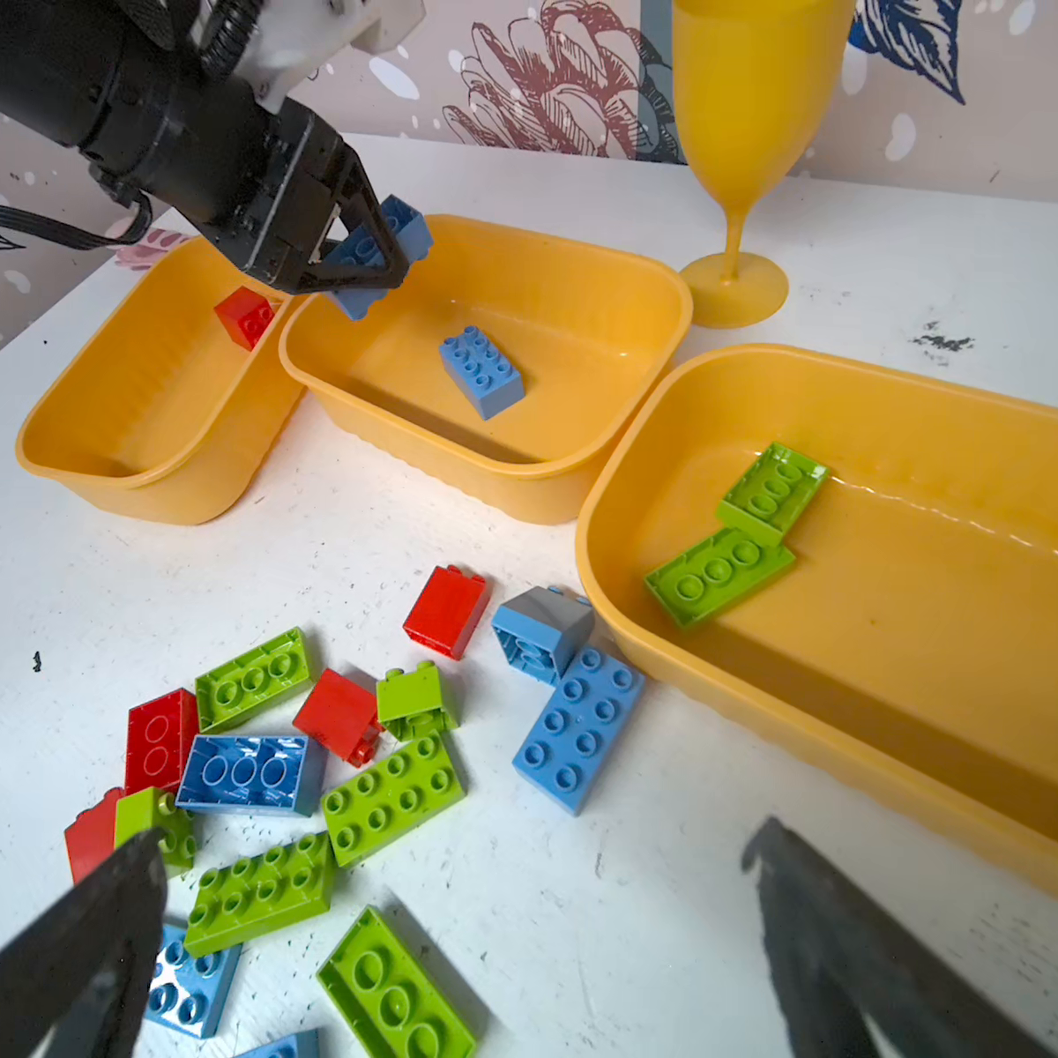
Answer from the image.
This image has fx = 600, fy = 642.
1. Horizontal direction for moving the tray seen at (1022,644) to the small green brick seen at (269,890)? (left/right)
Left.
2. To move the tray seen at (1022,644) onto the spot where the small red lego seen at (339,711) is, which way and how far in camera left/right, up/down and forward/back?
30.0 centimeters to the left, 4.1 centimeters down and 4.8 centimeters forward.
3. Is the small green brick seen at (269,890) down or up from the tray seen at (1022,644) as it appears in the image?
Down.
